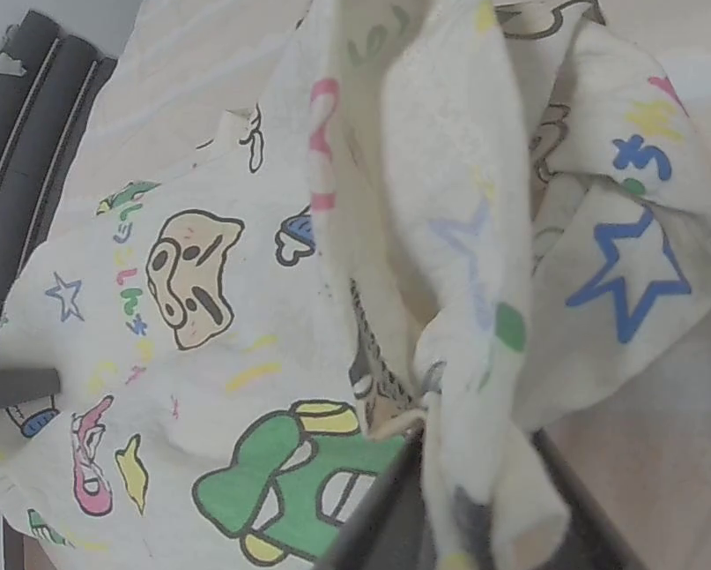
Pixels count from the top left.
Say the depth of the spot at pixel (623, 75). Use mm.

approx. 77 millimeters

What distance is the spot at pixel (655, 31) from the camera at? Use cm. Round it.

approx. 10 centimeters

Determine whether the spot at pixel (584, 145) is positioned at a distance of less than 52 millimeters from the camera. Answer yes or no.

no

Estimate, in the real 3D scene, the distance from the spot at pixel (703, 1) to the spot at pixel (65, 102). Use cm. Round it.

approx. 202 centimeters

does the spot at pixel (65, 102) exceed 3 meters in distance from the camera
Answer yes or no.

no

